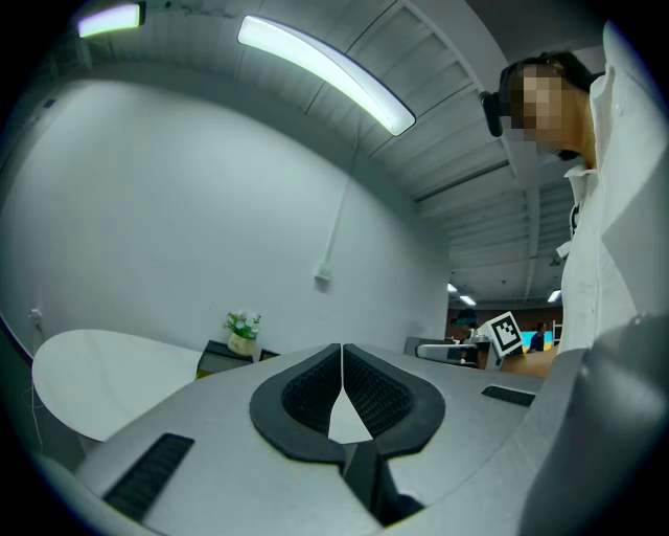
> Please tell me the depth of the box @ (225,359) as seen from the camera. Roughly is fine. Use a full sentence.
The scene depth at the box @ (225,359) is 50 cm.
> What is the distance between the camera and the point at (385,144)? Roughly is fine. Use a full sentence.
Seen from the camera, the point at (385,144) lies at a depth of 121 cm.
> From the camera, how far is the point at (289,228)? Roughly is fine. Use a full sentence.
The z-distance from the camera to the point at (289,228) is 88 cm.
